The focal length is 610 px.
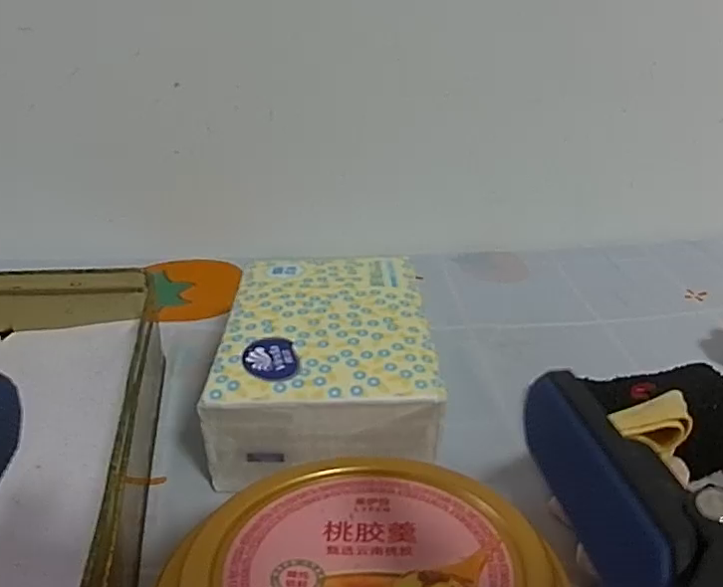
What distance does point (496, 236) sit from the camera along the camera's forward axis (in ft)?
1.54

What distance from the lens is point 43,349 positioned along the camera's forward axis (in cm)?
30.1

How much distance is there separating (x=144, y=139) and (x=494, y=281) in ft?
0.88

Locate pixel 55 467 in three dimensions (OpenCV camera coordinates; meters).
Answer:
(-0.124, 0.077, 0.225)

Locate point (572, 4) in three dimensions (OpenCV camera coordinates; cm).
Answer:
(16.2, -20.4, 39.3)

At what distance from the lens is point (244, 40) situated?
15.12 inches

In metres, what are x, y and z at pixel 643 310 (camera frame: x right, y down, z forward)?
(0.191, 0.017, 0.381)

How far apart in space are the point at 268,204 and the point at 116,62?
0.15m

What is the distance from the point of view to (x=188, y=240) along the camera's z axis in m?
0.45

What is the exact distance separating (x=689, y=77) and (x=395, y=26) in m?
0.25

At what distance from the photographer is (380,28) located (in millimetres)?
390

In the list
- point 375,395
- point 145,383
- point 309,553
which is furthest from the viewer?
point 145,383

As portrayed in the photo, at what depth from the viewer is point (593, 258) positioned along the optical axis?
0.46 metres

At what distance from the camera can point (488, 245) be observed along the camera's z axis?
0.47 metres

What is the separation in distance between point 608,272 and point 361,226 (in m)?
0.19

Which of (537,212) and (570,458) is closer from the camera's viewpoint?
(570,458)

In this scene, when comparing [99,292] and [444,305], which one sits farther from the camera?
[444,305]

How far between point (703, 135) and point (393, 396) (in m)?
0.40

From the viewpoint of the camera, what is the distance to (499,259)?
459 millimetres

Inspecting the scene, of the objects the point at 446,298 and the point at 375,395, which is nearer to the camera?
the point at 375,395

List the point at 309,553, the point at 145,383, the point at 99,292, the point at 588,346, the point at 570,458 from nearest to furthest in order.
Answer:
the point at 570,458
the point at 309,553
the point at 145,383
the point at 99,292
the point at 588,346

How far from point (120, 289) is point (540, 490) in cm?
23.4

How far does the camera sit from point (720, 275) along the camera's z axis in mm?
428
